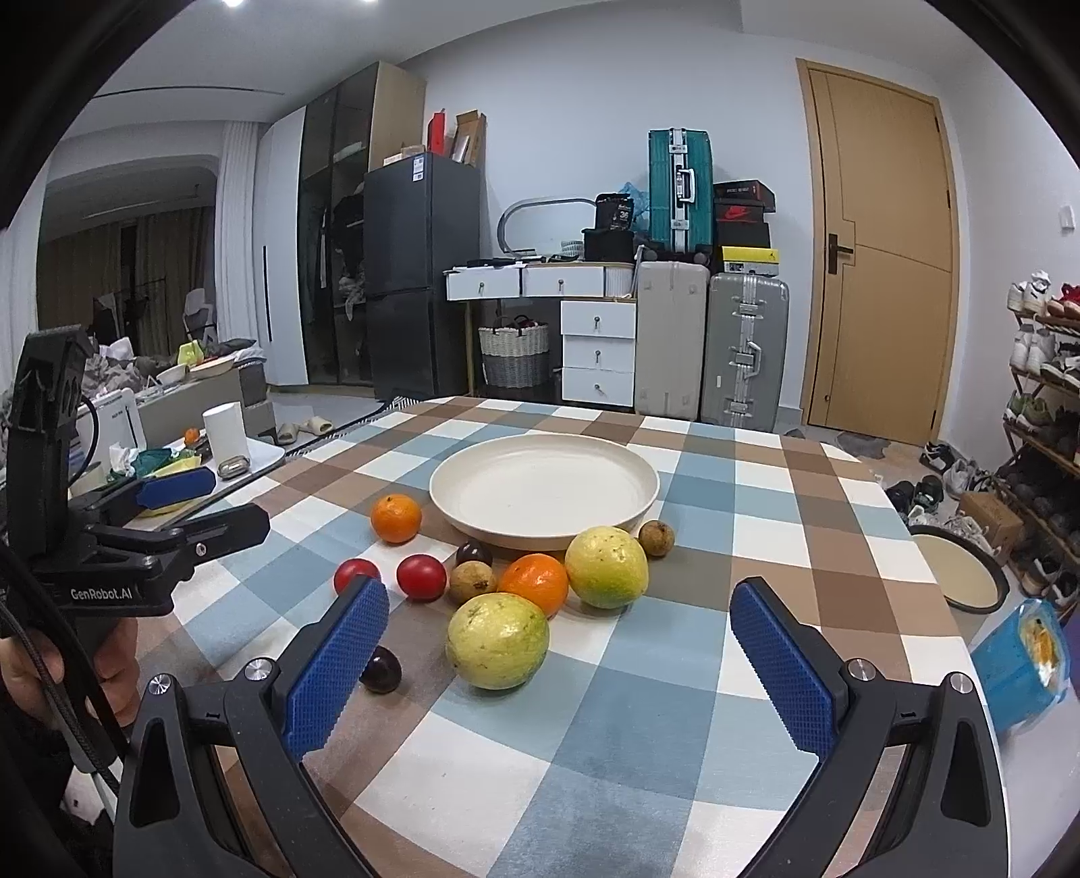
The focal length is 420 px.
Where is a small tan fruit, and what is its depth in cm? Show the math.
Location: (470, 580)
Edges: (447, 589), (493, 571)
Span in the image = √((493 − 447)² + (589 − 571)²) = 49 px
Actual span ≈ 2.7 cm
Depth = focal length × actual span / span in the image = 420 × 2.7 / 49 = 23.1 cm
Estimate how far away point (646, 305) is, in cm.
192.2
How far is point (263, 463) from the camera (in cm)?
59.5
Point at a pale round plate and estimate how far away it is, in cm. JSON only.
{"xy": [530, 492], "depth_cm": 33.7}
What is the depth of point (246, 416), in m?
1.332
